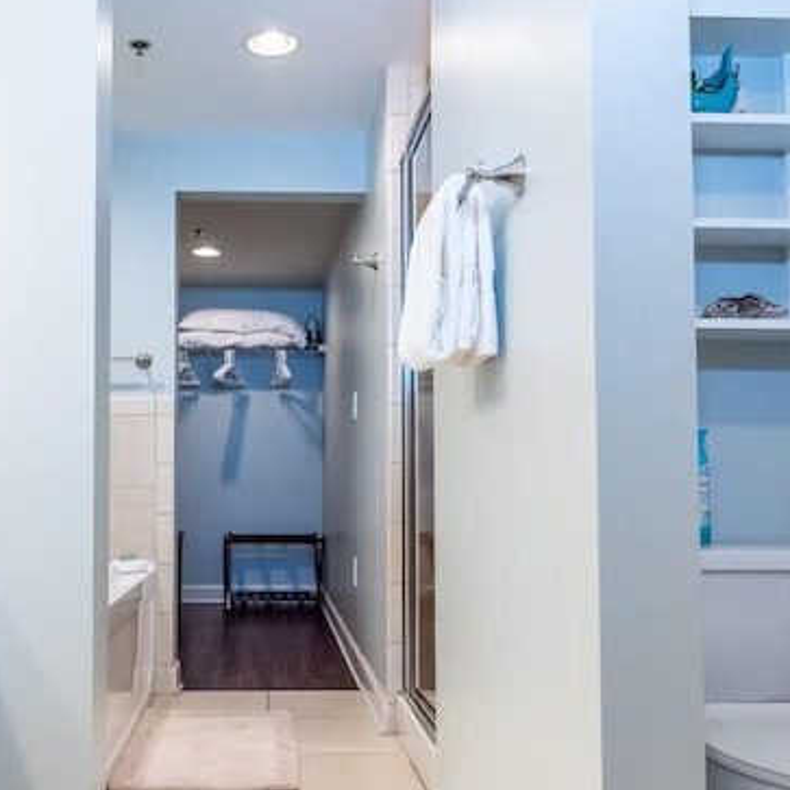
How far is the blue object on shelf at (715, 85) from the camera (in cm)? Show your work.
Edges: (725, 47), (725, 113)
Physical span ≈ 15.4 cm
Span in the image = 113 − 47 = 66 px
Focal length ≈ 750 px
Distance = focal length × physical span ÷ span in the image = 750 × 15.4 ÷ 66 = 175.0 cm
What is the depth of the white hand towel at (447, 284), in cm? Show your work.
Edges: (452, 174), (452, 363)
Physical span ≈ 34.8 cm
Span in the image = 363 − 174 = 189 px
Distance = focal length × physical span ÷ span in the image = 750 × 34.8 ÷ 189 = 138.1 cm
